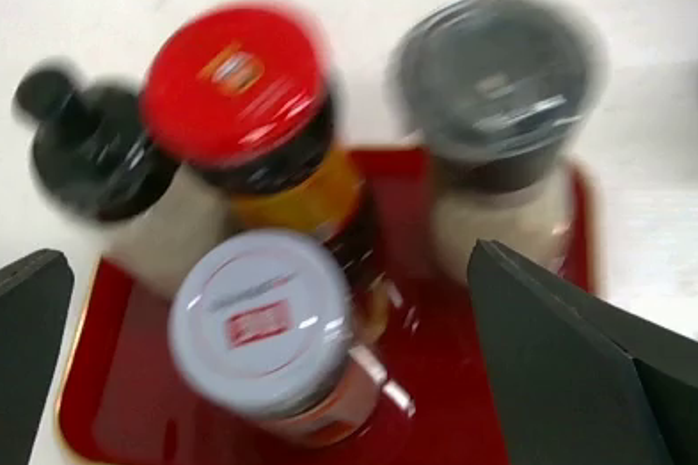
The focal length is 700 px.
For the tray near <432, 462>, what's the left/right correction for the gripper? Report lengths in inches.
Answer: right by 2.5 inches
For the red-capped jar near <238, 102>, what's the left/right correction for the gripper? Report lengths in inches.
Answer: left by 0.5 inches
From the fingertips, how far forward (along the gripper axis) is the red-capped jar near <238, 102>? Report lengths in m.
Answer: 0.086 metres
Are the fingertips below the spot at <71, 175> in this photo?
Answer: yes
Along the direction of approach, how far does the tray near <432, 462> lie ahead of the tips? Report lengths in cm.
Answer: 1.1 centimetres
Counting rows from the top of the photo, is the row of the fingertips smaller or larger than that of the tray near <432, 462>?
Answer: smaller
